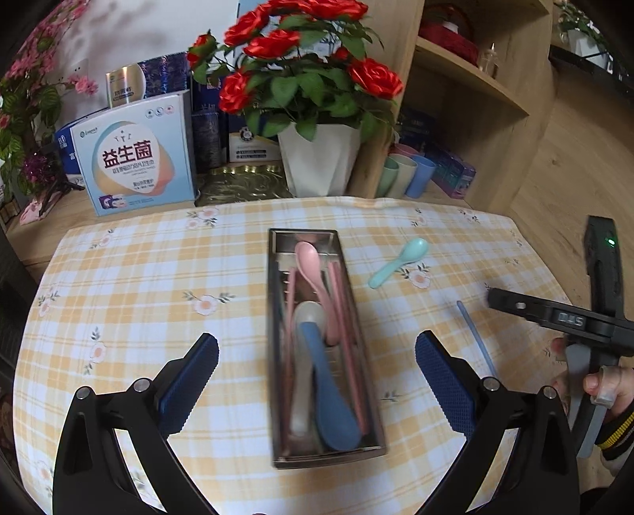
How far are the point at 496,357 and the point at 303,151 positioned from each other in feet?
1.478

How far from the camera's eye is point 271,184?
1.779 ft

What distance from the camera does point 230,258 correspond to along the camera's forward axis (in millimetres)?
333

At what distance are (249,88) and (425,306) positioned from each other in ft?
1.264

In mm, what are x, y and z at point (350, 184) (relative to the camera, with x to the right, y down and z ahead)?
(75, -162, 526)

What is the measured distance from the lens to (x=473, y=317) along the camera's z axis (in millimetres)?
315

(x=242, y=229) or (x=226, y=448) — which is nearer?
(x=226, y=448)

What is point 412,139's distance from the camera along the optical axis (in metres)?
0.680

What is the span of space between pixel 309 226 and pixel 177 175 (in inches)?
11.53

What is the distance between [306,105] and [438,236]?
1.148ft

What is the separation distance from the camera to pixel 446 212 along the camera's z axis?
1.748 feet

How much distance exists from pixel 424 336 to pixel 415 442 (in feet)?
0.620

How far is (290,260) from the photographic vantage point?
338 mm

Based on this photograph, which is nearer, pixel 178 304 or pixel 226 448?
pixel 226 448

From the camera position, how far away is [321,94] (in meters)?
0.239

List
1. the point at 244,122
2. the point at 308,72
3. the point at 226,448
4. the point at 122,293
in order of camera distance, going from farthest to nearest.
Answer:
the point at 244,122
the point at 122,293
the point at 308,72
the point at 226,448

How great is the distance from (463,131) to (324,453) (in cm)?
86.8

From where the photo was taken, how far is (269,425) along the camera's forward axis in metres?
0.190

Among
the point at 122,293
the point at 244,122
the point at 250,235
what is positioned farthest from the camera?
the point at 244,122

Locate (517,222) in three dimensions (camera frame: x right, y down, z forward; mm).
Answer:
(637, -116, 576)

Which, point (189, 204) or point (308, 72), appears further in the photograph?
point (189, 204)

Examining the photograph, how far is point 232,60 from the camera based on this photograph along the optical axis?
34.0 centimetres

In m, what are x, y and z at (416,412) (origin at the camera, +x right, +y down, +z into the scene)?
(0.109, 0.168, 0.212)
